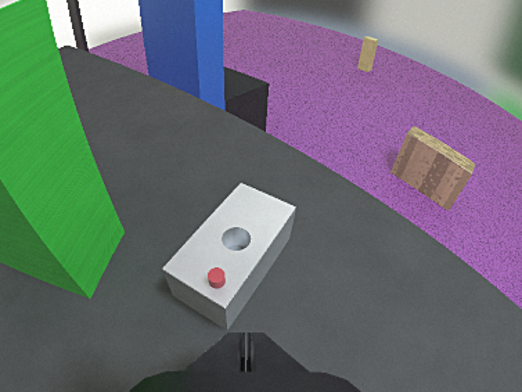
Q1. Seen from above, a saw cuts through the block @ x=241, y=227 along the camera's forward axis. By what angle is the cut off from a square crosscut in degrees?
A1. About 60 deg

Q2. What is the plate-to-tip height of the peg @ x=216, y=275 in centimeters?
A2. About 0.9 cm

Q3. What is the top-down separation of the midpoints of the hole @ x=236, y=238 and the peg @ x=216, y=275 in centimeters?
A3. About 4.2 cm

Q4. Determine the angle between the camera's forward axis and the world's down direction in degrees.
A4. About 45 deg

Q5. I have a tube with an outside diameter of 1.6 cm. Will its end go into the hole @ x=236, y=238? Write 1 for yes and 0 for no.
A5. 1

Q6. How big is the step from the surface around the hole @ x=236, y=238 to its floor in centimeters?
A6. About 2.6 cm

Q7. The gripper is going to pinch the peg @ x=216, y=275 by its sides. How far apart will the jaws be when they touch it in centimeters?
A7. About 1.3 cm

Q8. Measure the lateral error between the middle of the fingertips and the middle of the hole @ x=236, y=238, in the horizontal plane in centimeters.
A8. About 9.9 cm

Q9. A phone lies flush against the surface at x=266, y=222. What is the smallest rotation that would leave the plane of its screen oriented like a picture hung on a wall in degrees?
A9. About 90 deg

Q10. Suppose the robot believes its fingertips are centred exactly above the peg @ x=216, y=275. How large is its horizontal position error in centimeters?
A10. About 6.2 cm

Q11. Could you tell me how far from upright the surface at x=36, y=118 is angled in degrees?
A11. About 0 deg

